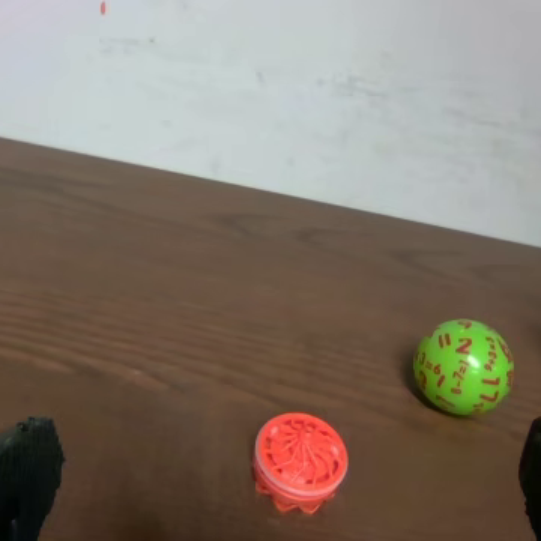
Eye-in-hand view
1. fingertips to the green numbered ball under 500 millimeters?
yes
